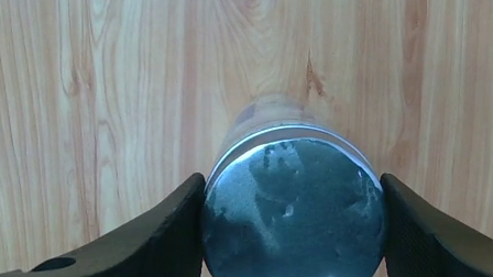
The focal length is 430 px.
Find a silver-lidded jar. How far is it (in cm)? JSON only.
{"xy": [294, 213], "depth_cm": 11.7}
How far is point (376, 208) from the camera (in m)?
0.119
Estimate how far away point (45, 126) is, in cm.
25.6
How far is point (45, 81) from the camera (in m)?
0.253
